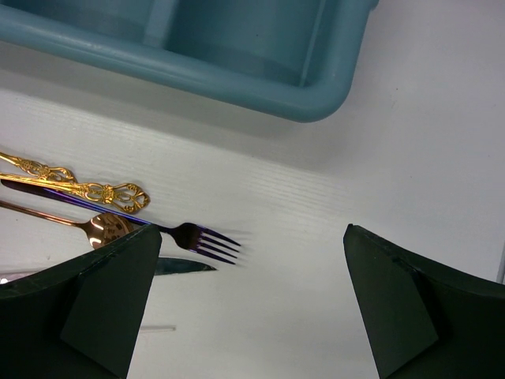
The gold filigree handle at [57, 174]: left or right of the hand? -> left
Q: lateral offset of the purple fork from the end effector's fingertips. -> left: 4.3 cm
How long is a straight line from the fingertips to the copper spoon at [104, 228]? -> 16.5 cm
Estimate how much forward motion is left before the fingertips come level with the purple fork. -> 6.2 cm
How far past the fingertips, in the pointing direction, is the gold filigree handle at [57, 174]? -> 10.1 cm
